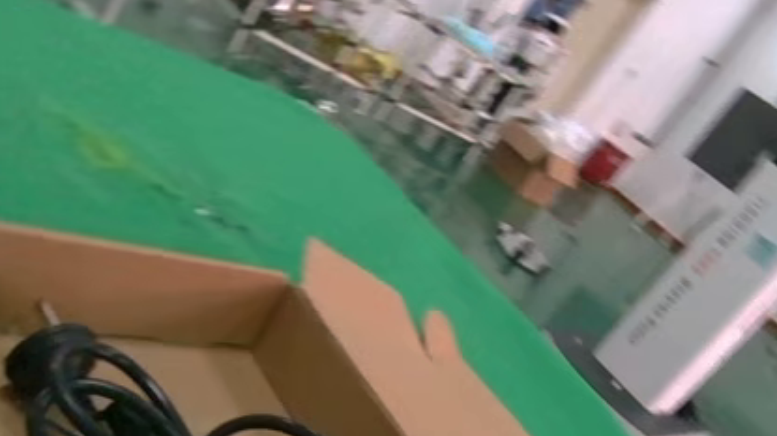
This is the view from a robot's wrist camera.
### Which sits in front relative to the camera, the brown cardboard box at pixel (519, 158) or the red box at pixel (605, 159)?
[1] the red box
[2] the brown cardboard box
2

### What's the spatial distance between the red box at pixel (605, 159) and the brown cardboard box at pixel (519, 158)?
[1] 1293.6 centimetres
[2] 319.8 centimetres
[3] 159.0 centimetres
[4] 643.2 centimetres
3

